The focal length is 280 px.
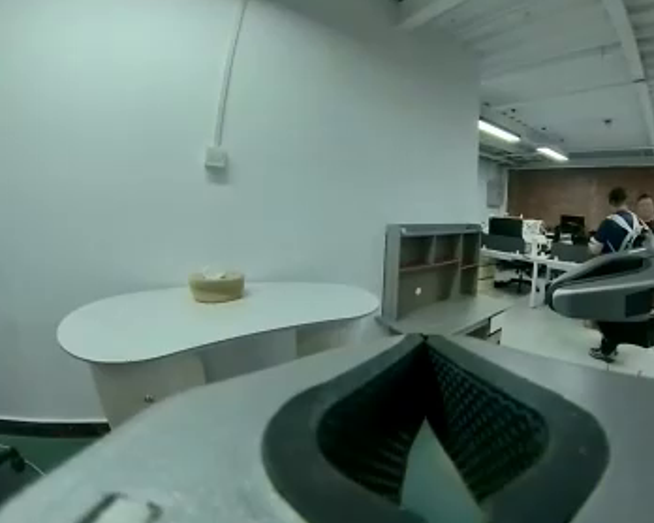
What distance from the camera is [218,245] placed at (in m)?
1.277

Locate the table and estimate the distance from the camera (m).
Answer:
[218,315], 1.105 m

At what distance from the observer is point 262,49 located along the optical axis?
3.639ft

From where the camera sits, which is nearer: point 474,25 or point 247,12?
point 247,12

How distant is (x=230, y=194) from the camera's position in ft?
4.084

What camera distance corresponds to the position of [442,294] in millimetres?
2027

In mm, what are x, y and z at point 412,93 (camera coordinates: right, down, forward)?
(494, -1055, 1519)

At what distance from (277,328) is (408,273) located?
105.8cm

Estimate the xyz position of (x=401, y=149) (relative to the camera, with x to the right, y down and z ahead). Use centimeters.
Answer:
(42.9, -67.6, 158.7)

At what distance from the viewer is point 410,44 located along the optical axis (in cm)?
141.5

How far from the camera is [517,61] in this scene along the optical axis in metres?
1.757

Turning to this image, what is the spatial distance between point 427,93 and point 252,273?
1.526 metres

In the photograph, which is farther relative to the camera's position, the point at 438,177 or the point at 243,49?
the point at 438,177

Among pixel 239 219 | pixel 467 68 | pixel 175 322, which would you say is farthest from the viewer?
pixel 467 68

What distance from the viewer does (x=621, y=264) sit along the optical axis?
0.530ft

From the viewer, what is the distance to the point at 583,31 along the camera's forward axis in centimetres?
104.6

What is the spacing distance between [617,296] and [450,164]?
6.391 ft

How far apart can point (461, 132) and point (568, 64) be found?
1394 millimetres
